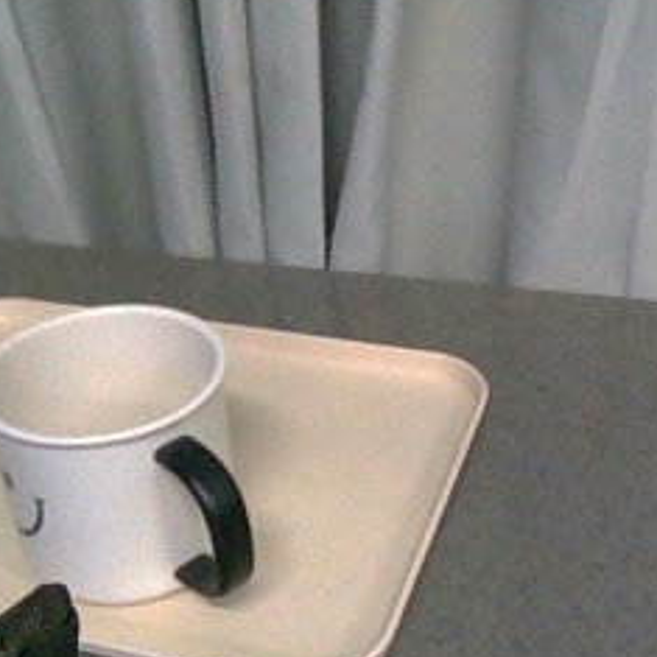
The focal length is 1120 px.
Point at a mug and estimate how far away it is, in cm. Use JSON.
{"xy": [102, 401], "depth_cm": 48.0}
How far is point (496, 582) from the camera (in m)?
0.46
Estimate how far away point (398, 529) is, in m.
0.48
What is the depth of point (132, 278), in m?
0.69
